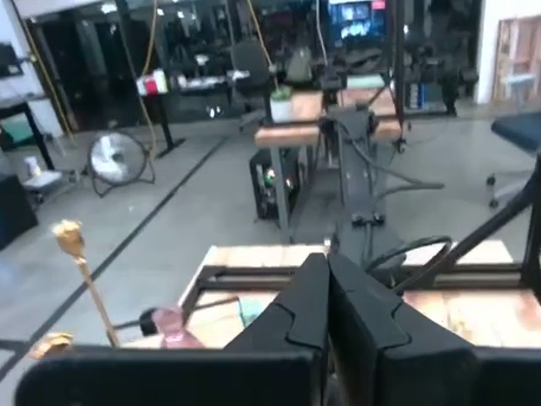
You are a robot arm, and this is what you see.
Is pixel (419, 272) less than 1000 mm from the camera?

Yep.

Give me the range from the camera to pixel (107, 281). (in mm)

Approximately 2517 mm.

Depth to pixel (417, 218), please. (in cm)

Approximately 271 cm.

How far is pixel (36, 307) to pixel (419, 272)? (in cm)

Approximately 232 cm.

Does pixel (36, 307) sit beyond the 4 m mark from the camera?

Nope.

